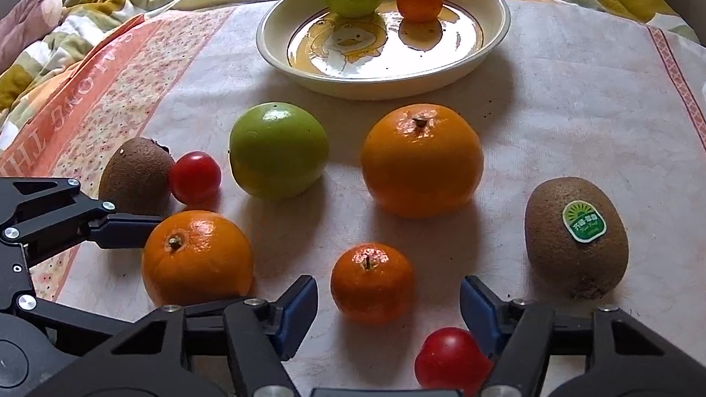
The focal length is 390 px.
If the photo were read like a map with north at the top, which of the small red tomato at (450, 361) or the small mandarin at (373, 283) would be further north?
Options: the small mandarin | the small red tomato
the small mandarin

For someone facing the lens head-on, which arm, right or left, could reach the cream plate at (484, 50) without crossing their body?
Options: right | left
left

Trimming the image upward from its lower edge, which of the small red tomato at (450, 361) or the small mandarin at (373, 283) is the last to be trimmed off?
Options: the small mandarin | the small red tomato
the small mandarin

